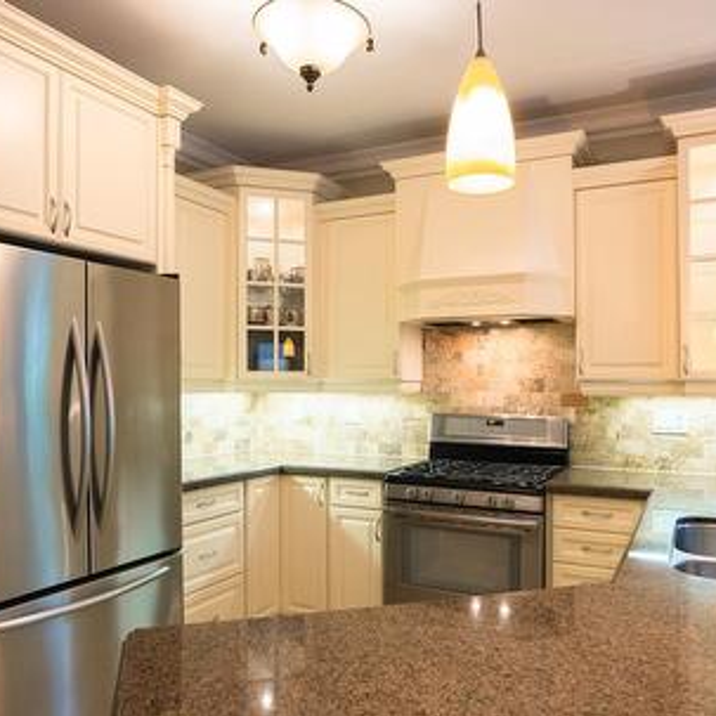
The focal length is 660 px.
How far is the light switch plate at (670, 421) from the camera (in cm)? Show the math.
Opposite edges: (651, 422), (686, 423)
Real size ≈ 16.8 cm
Size in the image = √((686 − 651)² + (423 − 422)²) = 35 px
Distance from the camera = focal length × real size ÷ size in the image = 660 × 16.8 ÷ 35 = 316.8 cm
